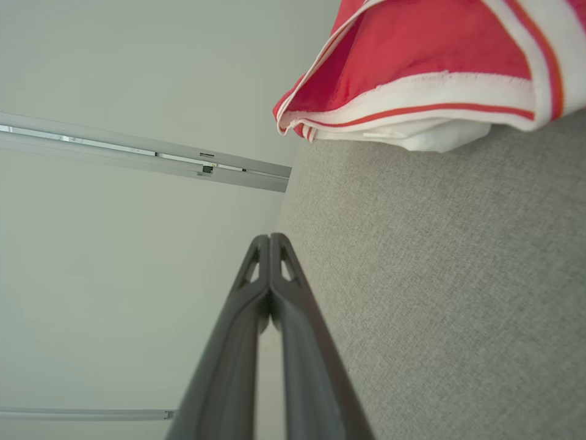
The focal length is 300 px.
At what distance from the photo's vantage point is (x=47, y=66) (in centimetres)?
57.2

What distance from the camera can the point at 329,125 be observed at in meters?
0.211

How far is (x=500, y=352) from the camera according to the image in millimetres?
150

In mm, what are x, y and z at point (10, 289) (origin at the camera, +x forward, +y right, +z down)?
(747, -795, 199)

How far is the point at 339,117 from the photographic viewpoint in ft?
0.679

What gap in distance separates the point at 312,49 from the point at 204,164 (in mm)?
370

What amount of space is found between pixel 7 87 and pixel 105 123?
21.2cm

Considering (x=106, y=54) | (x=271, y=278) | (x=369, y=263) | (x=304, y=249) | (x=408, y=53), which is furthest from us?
(x=106, y=54)

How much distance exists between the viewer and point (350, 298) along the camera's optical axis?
25.4 cm

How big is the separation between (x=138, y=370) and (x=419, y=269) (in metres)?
1.104

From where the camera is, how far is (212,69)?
2.169ft

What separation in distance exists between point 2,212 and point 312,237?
2.676ft

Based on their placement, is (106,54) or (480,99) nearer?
(480,99)

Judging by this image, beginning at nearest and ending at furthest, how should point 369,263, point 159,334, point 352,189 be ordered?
1. point 369,263
2. point 352,189
3. point 159,334

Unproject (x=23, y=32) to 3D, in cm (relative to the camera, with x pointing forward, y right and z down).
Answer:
(53.5, -55.0, -38.7)

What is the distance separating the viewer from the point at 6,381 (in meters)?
0.862

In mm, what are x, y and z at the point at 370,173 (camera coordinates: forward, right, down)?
(255, 63, -38)

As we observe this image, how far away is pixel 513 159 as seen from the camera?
0.156m

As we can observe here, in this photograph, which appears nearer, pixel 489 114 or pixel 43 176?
pixel 489 114

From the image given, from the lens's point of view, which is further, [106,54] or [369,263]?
[106,54]

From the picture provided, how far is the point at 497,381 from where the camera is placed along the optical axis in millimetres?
150

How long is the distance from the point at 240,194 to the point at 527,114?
72.5 cm

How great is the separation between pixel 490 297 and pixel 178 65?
708mm
